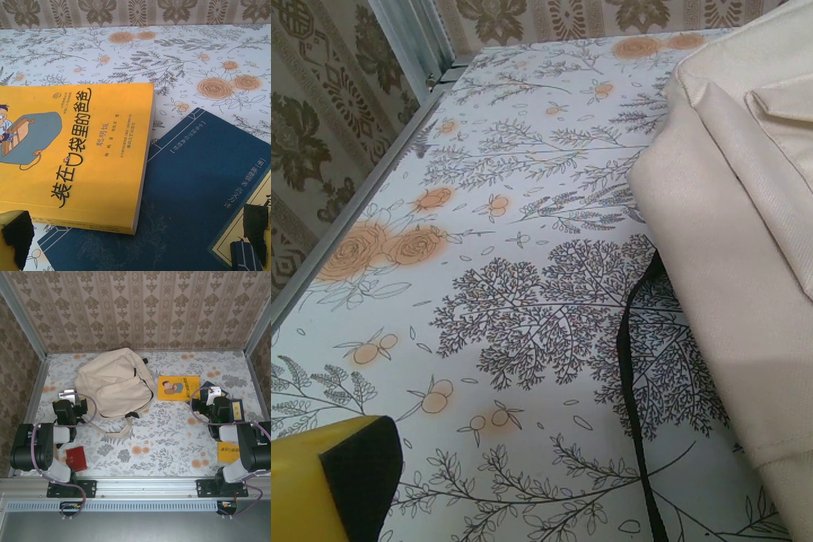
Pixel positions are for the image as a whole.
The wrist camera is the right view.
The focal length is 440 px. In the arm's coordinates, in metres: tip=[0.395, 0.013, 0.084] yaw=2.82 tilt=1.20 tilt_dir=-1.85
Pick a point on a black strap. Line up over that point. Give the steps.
Black strap: at (630, 373)
Spot straight below the gripper: (638, 515)
Offset right in the image: about 0.000 m
Offset up in the image: about 0.052 m
Image right, in the arm's axes = (cos(yaw), sin(yaw)) = (cos(2.82), sin(2.82)) = (-0.949, 0.316)
Image up, in the arm's axes = (-sin(yaw), cos(yaw)) = (-0.316, -0.949)
Move = offset right * image right + offset up * image up = 0.000 * (-0.949, 0.316) + 0.052 * (-0.316, -0.949) = (-0.016, -0.049) m
Target = tip + move = (0.395, 0.013) + (-0.016, -0.049) = (0.379, -0.036) m
Length of the move = sqrt((-0.016)^2 + (-0.049)^2) = 0.052 m
Lined up already (within 0.02 m)? 0.052 >= 0.02, so no
